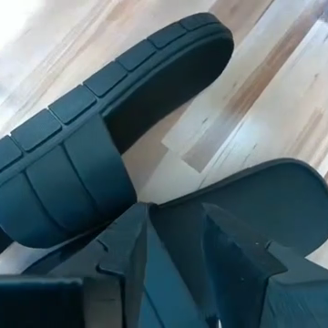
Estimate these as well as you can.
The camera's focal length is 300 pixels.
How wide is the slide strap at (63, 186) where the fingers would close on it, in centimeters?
4.9 centimeters
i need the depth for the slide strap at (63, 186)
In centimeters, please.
15.4 centimeters
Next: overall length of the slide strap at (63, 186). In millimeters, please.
72 millimeters
